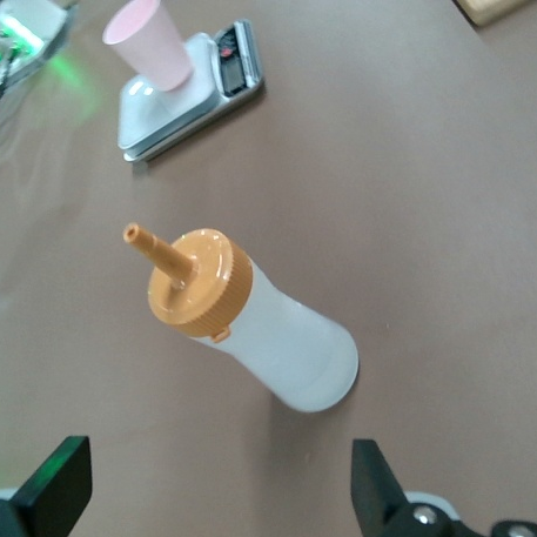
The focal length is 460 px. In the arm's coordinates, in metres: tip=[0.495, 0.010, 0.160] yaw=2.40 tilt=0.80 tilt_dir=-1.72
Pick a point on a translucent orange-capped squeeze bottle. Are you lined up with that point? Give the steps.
Translucent orange-capped squeeze bottle: pixel (209, 293)
Going straight down, the gripper lands at: (369, 486)
Offset right in the picture ≈ -0.013 m
Offset up in the picture ≈ 0.071 m
Picture right, in the arm's axes = (cos(yaw), sin(yaw)) = (cos(2.40), sin(2.40)) = (-0.737, 0.675)
Picture up, in the arm's axes = (-sin(yaw), cos(yaw)) = (-0.675, -0.737)
Move = offset right × picture right + offset up × picture up = -0.013 × (-0.737, 0.675) + 0.071 × (-0.675, -0.737) = (-0.038, -0.061) m
Goal = tip + move = (0.495, 0.010) + (-0.038, -0.061) = (0.457, -0.051) m
Distance to move = √((-0.038)² + (-0.061)²) = 0.072 m
Lined up (within 0.02 m)? 0.072 ≥ 0.02, so no
